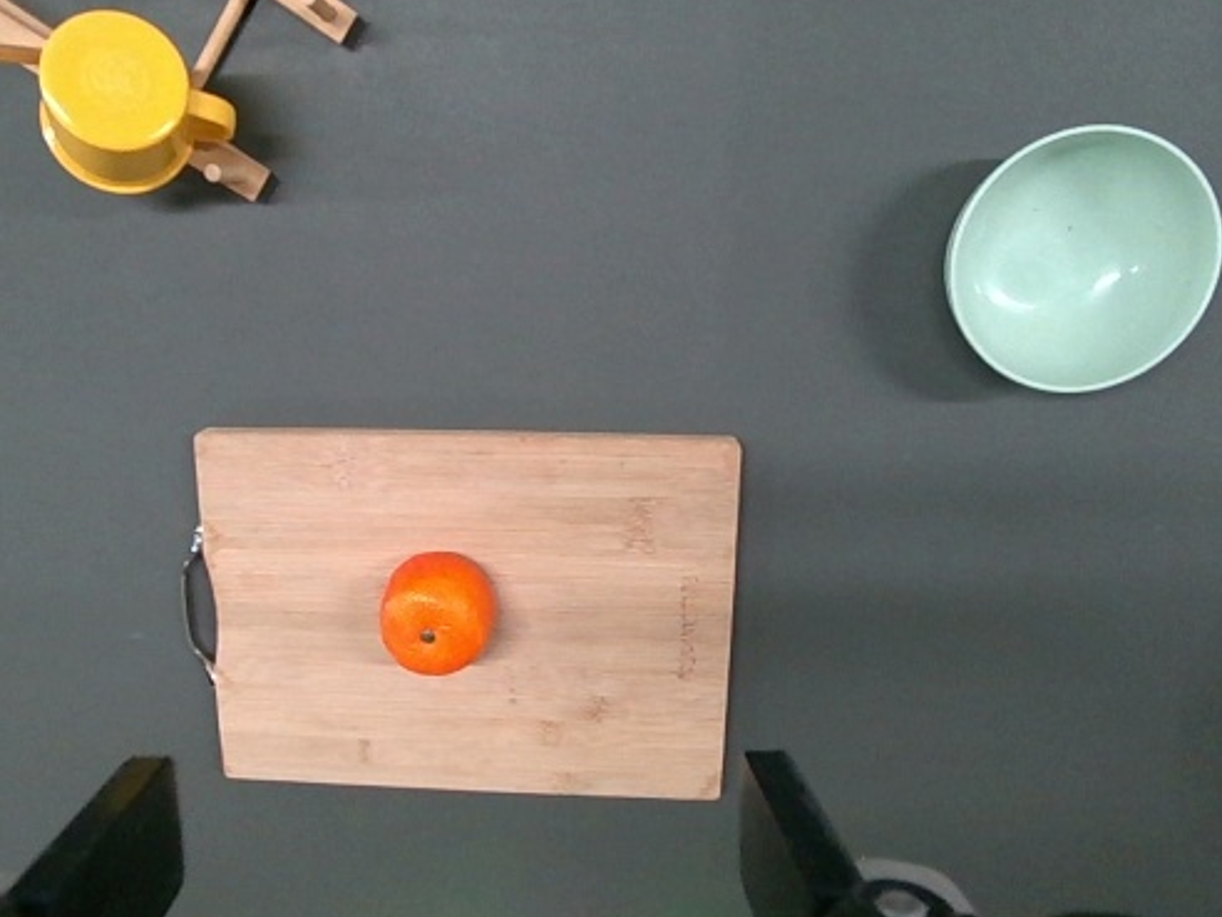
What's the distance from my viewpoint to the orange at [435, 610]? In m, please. 0.546 m.
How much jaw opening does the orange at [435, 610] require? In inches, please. 2.6 in.
